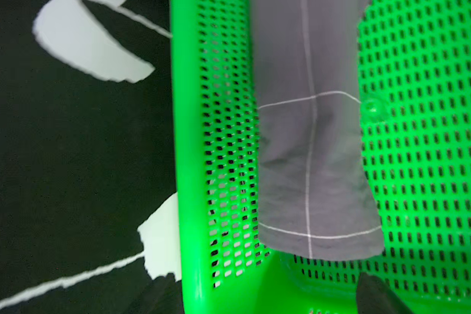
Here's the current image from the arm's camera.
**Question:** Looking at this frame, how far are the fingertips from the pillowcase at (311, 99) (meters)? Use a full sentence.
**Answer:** The separation between the fingertips and the pillowcase at (311, 99) measures 0.128m.

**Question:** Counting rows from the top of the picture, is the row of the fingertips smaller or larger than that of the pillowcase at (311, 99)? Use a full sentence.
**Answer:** The row number is larger for the fingertips.

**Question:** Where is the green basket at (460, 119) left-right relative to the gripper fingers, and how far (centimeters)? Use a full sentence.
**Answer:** The lateral shift required before the jaws line up with the green basket at (460, 119) is 13.9cm to the right.

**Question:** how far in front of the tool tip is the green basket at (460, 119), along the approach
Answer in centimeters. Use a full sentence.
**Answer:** The gripper's remaining advance to be level with the green basket at (460, 119) is 11.0cm.

